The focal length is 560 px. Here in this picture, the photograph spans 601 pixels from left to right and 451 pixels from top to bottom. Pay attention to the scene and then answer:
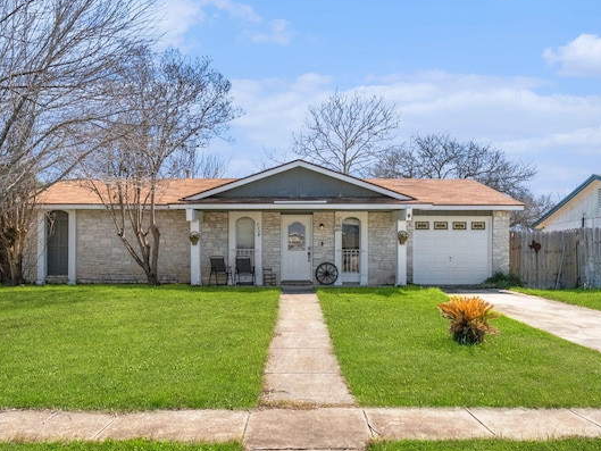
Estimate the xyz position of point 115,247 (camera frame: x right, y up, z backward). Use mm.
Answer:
(-5779, -673, -17358)

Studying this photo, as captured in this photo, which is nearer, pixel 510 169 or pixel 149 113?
pixel 149 113

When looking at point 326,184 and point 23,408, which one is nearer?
point 23,408

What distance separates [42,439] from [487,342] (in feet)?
19.8

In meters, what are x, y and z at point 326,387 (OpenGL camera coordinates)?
(0.28, -1.76, -6.10)

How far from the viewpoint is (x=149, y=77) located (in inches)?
499

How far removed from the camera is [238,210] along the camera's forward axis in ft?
55.2

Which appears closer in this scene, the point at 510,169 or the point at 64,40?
the point at 64,40

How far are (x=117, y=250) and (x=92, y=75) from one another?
9.37 metres

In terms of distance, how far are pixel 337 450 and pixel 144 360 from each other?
346cm

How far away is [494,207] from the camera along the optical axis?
16.9m

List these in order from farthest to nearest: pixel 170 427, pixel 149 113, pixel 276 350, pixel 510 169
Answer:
pixel 510 169, pixel 149 113, pixel 276 350, pixel 170 427

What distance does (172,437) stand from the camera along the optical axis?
4522 mm

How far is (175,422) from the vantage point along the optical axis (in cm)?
491

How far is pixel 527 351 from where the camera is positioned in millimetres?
7635

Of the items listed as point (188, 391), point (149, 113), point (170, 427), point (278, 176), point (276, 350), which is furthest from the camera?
point (278, 176)

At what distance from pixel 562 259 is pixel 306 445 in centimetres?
1513

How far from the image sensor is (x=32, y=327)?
30.3ft

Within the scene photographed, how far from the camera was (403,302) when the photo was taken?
40.8 feet

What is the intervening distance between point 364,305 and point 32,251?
1103cm

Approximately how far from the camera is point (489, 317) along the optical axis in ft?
27.2

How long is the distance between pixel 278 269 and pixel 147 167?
488 cm

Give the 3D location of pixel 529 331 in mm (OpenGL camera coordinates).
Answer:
(3734, -1720, -9231)
